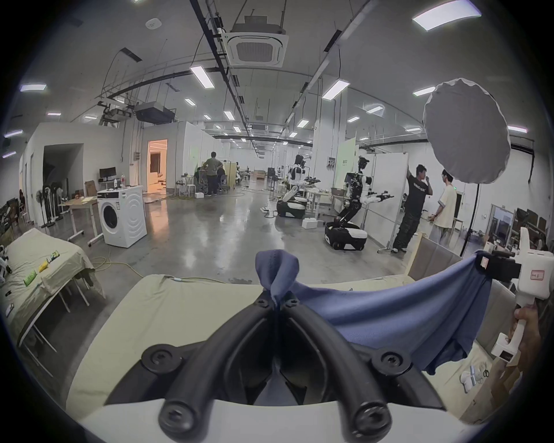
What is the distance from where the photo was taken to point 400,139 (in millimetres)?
6226

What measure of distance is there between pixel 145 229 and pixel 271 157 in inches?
246.32

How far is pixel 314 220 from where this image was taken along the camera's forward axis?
3.499 metres

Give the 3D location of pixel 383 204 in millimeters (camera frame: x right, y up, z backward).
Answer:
(2044, 337, -2735)

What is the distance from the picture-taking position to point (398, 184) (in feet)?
7.451

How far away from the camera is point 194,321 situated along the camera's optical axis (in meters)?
0.593

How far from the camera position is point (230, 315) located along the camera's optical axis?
26.47 inches

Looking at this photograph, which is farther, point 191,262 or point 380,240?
point 380,240

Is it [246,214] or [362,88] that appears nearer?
[246,214]

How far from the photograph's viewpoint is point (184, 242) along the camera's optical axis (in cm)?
223.7

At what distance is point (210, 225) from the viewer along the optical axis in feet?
9.985

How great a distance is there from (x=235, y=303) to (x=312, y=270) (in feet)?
4.459

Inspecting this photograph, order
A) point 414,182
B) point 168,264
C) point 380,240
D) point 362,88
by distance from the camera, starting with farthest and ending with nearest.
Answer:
point 362,88 > point 380,240 > point 414,182 > point 168,264

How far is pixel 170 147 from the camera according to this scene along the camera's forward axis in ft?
18.032

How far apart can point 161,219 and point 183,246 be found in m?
1.523

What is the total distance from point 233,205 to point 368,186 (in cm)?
376.4

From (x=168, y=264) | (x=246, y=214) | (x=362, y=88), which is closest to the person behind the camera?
(x=168, y=264)

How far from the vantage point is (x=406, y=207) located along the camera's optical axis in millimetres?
2434

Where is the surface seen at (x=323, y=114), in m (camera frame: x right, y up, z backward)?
(1.741, 4.083, -5.158)

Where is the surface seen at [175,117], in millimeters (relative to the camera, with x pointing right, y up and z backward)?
(-4373, 4498, -5218)

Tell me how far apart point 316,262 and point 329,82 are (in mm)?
6606

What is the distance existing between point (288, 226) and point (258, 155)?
502.1 cm

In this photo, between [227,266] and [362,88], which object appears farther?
[362,88]
